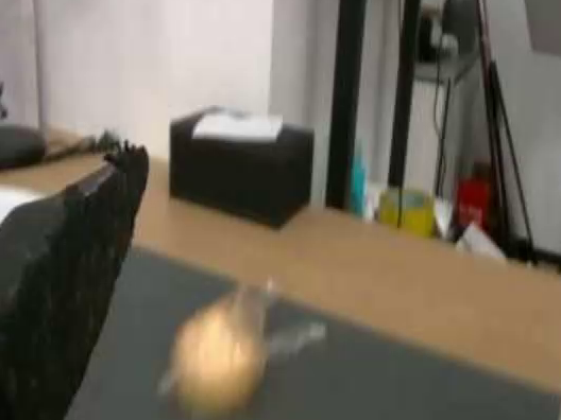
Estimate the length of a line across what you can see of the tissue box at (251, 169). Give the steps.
Actual size ≈ 22.6 cm
Edge pixels: (170, 152), (310, 182)
Apparent size = √((310 - 170)² + (182 - 152)²) = 143 px
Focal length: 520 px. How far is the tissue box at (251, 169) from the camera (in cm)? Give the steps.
Distance from the camera = focal length · actual size / apparent size = 520 · 22.6 / 143 = 82.2 cm
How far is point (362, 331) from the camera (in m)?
0.578
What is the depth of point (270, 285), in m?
0.648
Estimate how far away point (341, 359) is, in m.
0.535
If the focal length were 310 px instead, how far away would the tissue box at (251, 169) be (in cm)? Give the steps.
Distance from the camera = focal length · actual size / apparent size = 310 · 22.6 / 143 = 49.0 cm
